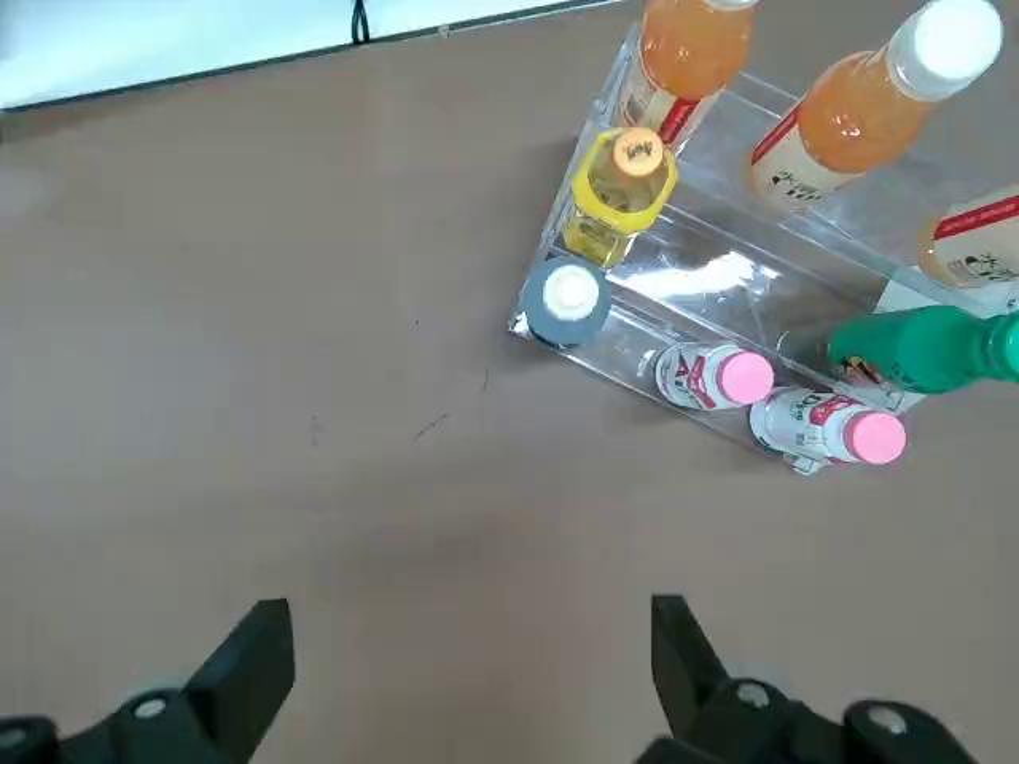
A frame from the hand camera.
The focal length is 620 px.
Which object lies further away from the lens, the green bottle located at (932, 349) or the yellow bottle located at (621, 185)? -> The green bottle.
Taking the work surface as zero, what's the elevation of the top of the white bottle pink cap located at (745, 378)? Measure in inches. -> About 8.0in.
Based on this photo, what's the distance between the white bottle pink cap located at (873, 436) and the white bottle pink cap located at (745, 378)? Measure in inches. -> About 4.1in.
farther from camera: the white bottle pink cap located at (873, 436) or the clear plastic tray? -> The clear plastic tray.
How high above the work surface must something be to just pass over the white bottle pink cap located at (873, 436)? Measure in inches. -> About 7.9in.
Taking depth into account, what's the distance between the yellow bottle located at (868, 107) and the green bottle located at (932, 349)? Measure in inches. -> About 7.7in.
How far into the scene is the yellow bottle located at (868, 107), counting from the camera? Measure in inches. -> About 12.2in.
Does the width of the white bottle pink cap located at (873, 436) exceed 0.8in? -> Yes.
